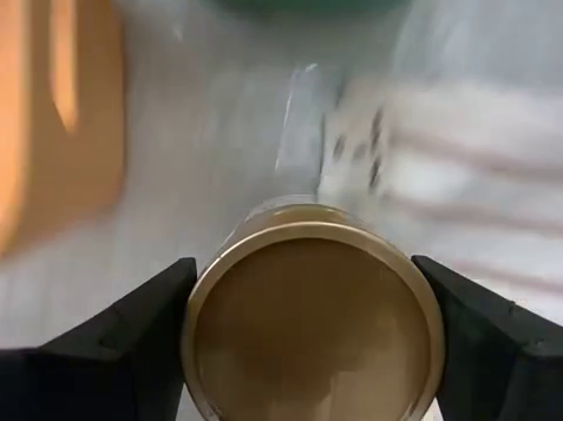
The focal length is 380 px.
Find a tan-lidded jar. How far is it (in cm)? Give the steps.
Position in the image: (314, 331)
Endpoints: (187, 311), (439, 311)
Size in the image = 439 − 187 = 252 px
Real size ≈ 5.4 cm
Depth = focal length × real size / size in the image = 380 × 5.4 / 252 = 8.1 cm
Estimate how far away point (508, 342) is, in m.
0.063
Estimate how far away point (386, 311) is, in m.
0.081
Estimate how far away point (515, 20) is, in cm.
21.6
